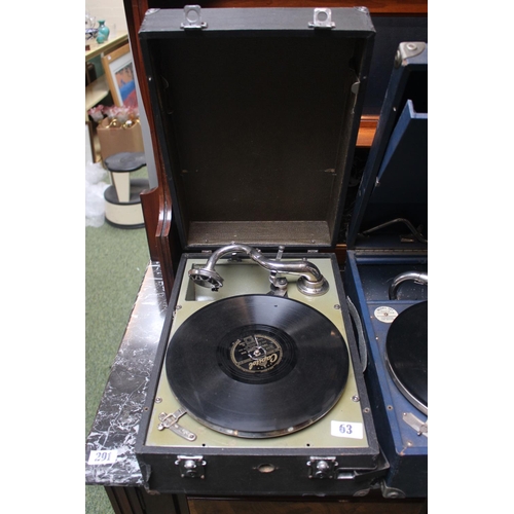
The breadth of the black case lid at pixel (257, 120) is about 308 millimetres.
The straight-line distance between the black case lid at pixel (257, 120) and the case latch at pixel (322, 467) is 521 millimetres.
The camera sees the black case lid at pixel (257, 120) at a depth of 1041 millimetres.
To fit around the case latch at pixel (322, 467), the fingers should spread 35 millimetres.
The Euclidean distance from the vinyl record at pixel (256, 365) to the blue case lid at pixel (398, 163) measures 346 millimetres.
